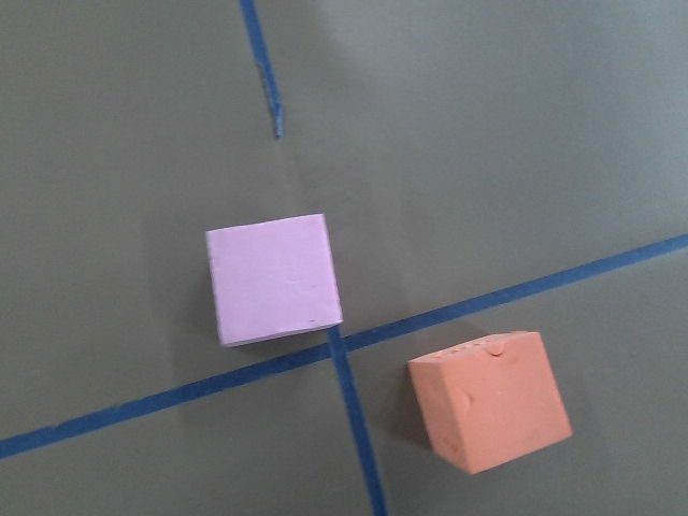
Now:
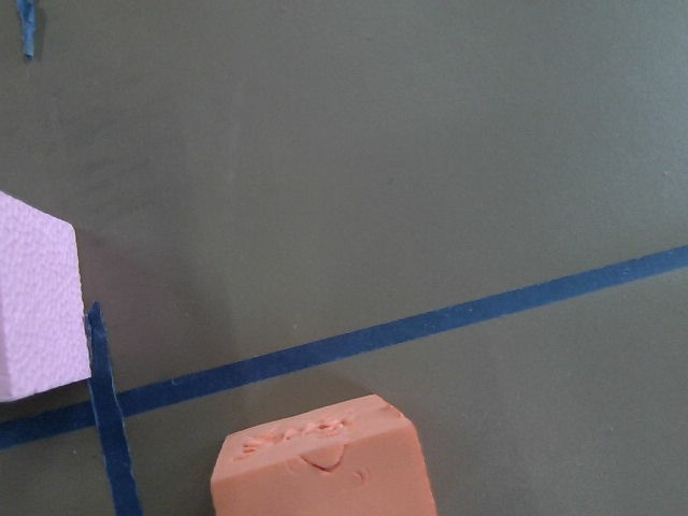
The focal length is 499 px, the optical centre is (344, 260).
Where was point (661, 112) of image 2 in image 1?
[604, 145]
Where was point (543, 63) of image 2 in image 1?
[521, 118]
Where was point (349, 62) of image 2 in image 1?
[393, 128]
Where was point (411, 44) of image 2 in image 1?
[432, 112]
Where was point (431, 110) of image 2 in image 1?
[451, 156]
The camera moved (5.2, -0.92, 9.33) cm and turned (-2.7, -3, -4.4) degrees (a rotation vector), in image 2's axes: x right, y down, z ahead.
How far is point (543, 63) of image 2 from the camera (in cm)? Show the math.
Same point in image 1: (521, 118)
Lens distortion: small
Corrected for the turn = (521, 118) rotated by (2.7, 3, 4.4) degrees = (566, 105)
Parallax in y = 105 − 63 = 42 px
Pixels from centre = 105 − 260 = -155 px
Depth = (focal length × move down − pixels from centre × move ahead) ÷ parallax = (499 × (-0.92) − (-155) × 9.33) ÷ 42 = (-459.08 − (-1446.15)) ÷ 42 = 987.07 ÷ 42 = 23.5 cm
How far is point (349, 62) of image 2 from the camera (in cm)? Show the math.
Same point in image 1: (393, 128)
Lens distortion: small
Corrected for the turn = (393, 128) rotated by (2.7, 3, 4.4) degrees = (432, 107)
Parallax in x = 432 − 349 = 83 px
Pixels from centre = 432 − 344 = 88 px
Depth = (focal length × move right − pixels from centre × move ahead) ÷ parallax = (499 × 5.2 − 88 × 9.33) ÷ 83 = (2594.8 − 821.04) ÷ 83 = 1773.76 ÷ 83 = 21.4 cm
